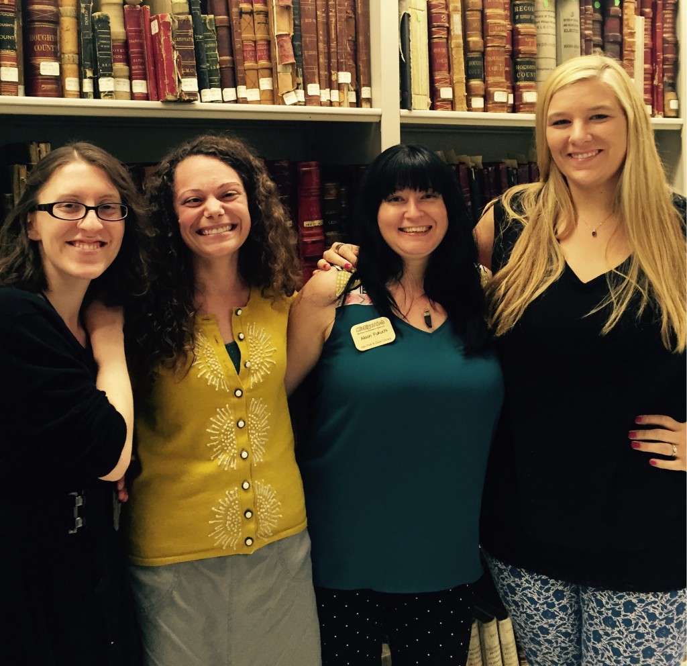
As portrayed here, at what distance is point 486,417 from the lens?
1.53 meters

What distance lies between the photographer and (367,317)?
153cm

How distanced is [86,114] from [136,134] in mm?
515

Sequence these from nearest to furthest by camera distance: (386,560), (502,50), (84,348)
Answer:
(84,348), (386,560), (502,50)

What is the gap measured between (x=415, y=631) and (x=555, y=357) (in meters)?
0.72

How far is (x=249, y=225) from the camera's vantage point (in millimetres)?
1459

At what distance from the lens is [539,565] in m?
1.54

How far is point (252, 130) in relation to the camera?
7.13 feet

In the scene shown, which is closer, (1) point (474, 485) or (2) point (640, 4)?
(1) point (474, 485)

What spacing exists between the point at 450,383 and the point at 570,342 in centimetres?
27

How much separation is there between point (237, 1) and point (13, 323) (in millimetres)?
1037

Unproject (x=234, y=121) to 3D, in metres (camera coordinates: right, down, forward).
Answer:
(-0.34, -0.66, 2.09)

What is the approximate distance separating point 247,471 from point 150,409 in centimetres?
24

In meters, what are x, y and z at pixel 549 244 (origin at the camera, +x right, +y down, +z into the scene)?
(0.48, -0.20, 1.54)

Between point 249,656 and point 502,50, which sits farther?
point 502,50

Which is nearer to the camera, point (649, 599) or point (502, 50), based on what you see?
point (649, 599)

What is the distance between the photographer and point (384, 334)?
1.51 meters

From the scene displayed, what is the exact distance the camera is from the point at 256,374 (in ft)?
4.64

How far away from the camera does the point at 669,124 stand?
226 centimetres

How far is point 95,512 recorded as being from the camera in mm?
1252

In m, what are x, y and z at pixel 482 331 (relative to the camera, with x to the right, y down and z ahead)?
(0.32, 0.00, 1.55)

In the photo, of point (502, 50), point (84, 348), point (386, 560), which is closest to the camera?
point (84, 348)

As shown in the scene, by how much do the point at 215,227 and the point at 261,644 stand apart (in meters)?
0.89
